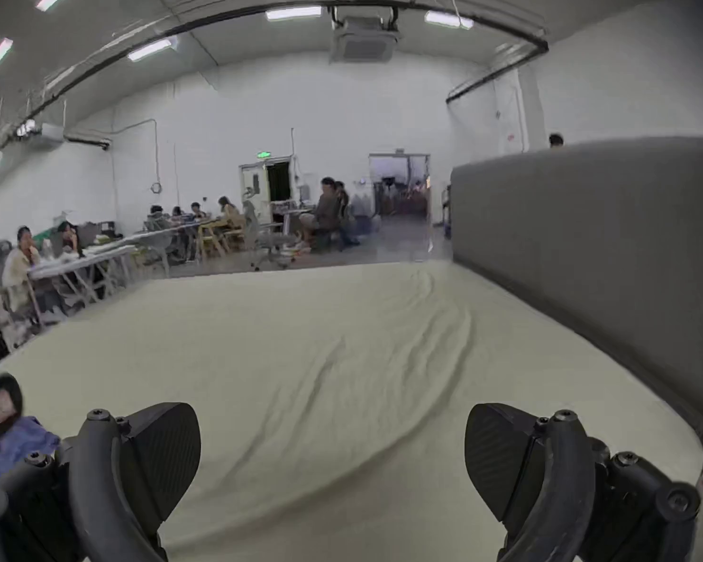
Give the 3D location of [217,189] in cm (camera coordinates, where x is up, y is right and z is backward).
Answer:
(253.7, -364.0, -651.2)

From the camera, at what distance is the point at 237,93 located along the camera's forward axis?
579.6 centimetres

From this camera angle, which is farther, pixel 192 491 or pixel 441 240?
pixel 441 240

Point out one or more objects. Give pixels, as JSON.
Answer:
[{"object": "shirt", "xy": [24, 444]}]

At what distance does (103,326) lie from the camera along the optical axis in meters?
0.752

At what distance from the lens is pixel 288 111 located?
617.9 centimetres

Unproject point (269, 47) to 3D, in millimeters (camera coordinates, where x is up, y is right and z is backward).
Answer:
(6231, -2055, -5145)

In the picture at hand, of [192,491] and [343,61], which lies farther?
[343,61]

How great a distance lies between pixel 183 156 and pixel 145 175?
4.641 ft

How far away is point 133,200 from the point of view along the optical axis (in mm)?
6119

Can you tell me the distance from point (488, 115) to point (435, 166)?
266.5 cm

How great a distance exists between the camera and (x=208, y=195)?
6518mm

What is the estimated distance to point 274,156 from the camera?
649.3cm

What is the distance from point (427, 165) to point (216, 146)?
234.06 inches

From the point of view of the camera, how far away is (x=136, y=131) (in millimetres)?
5530

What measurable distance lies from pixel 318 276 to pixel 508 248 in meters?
0.853

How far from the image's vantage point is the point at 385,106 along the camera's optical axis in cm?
642.8
